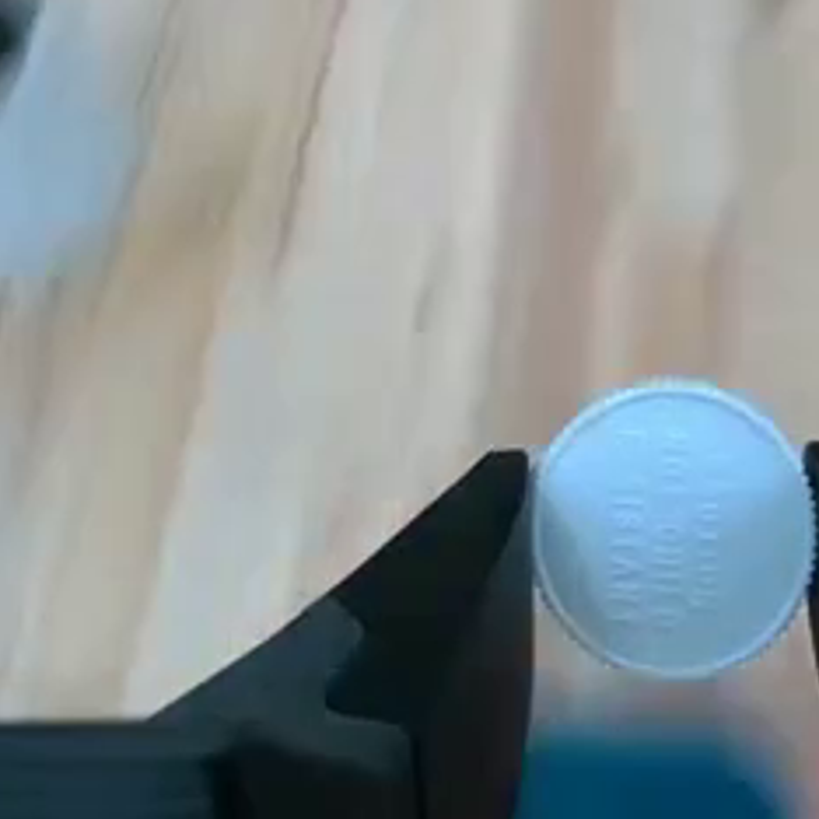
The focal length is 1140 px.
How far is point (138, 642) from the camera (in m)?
0.339
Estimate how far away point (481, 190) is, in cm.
42.0
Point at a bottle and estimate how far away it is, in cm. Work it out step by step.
Position in the image: (670, 530)
Opposite edges: (670, 379), (670, 680)
Span in the image = 680 − 379 = 301 px
True span ≈ 2.7 cm
Distance from the camera = focal length × true span ÷ span in the image = 1140 × 2.7 ÷ 301 = 10.2 cm
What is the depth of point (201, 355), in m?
0.389
